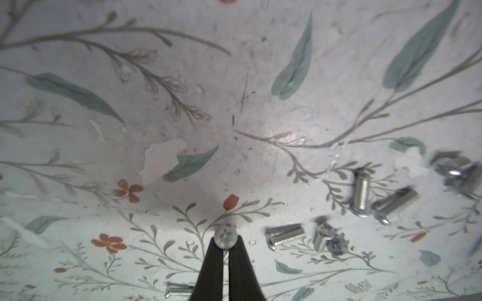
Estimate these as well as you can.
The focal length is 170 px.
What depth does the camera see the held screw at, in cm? 9.6 cm
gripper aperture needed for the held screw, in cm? 1.4 cm
